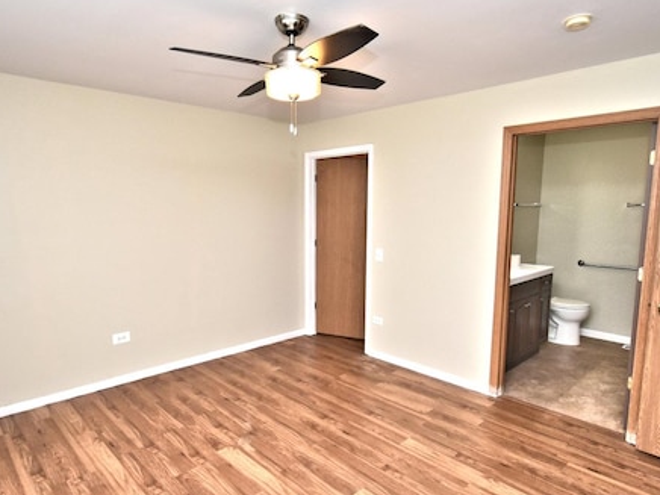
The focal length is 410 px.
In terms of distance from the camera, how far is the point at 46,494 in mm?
2135

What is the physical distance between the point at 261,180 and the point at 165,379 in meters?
2.17

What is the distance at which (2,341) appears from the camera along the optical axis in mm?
2916

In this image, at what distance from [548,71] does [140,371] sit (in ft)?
13.3

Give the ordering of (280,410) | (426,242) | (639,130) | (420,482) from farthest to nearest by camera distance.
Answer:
1. (639,130)
2. (426,242)
3. (280,410)
4. (420,482)

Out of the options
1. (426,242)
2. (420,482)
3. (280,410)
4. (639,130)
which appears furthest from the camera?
(639,130)

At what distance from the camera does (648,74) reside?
8.29 feet

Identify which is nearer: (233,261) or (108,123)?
(108,123)

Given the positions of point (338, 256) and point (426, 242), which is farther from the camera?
point (338, 256)

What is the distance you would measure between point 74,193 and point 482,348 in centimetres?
353

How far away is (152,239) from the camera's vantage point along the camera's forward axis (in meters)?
3.61

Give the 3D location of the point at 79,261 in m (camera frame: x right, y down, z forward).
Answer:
(-2.02, 0.12, 3.23)

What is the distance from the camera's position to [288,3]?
187 centimetres

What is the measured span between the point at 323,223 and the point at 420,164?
1.51 metres

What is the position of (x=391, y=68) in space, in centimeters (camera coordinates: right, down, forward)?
(40, -118, 274)

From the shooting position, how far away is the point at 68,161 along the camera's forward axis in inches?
123

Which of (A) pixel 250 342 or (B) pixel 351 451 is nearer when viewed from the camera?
(B) pixel 351 451

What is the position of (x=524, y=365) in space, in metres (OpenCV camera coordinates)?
(1.89, 1.16, 3.94)

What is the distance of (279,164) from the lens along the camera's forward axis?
4.49 m

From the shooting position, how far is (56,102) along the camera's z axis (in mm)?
3047

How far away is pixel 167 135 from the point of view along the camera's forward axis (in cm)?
361

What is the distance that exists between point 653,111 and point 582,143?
241 cm

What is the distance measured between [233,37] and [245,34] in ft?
0.27
